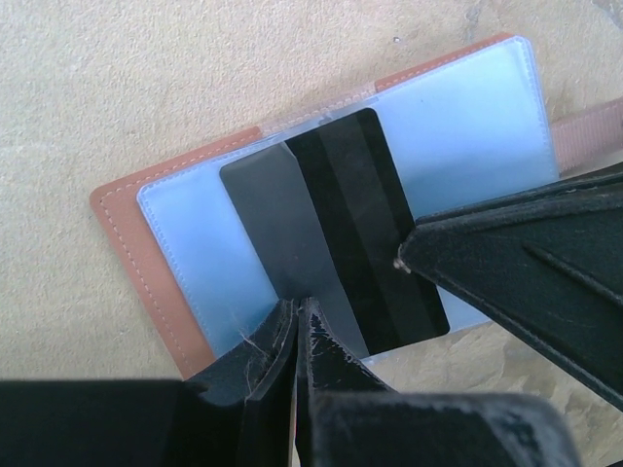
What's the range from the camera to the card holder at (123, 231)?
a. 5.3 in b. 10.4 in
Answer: a
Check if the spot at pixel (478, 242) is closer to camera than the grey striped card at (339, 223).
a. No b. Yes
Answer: b
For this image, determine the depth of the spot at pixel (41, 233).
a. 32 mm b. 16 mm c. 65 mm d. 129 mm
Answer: d
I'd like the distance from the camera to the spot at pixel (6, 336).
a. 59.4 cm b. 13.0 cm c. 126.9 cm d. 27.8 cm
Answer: b
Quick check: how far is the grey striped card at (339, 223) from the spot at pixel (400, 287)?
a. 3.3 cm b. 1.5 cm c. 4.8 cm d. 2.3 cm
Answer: a
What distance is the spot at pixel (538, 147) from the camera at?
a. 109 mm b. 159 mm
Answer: b
